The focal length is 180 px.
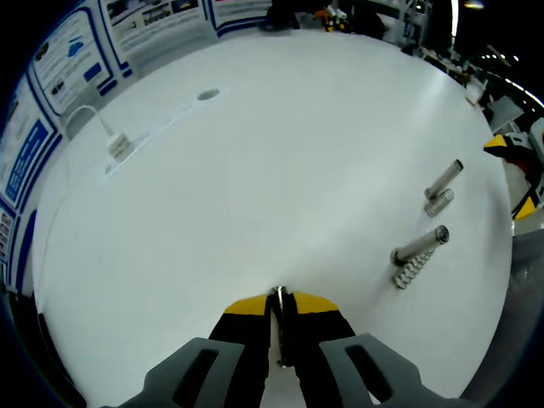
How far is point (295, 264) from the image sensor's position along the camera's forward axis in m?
0.128

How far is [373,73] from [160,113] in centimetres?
46.8

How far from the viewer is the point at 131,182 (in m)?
0.182

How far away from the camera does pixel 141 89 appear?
384 mm

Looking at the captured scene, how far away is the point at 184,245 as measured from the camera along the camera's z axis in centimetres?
14.1

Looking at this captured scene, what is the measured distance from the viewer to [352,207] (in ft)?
0.482

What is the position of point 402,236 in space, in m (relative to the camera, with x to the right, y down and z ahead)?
(0.114, 0.028, 0.130)

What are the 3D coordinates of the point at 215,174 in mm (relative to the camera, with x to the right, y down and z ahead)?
(-55, -30, 173)

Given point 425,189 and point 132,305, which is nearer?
point 132,305

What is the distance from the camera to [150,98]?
31.5cm

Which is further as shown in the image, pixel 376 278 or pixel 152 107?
pixel 152 107

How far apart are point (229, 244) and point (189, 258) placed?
37 mm

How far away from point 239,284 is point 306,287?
1.92 inches

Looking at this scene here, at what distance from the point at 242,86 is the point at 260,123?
12.5cm

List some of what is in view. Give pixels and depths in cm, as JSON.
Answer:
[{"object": "pin", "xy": [278, 302], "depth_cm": 10.5}]

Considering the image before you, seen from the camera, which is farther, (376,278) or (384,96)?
(384,96)

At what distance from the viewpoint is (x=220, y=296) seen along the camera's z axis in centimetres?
11.9

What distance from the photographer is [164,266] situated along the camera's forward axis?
0.132 meters
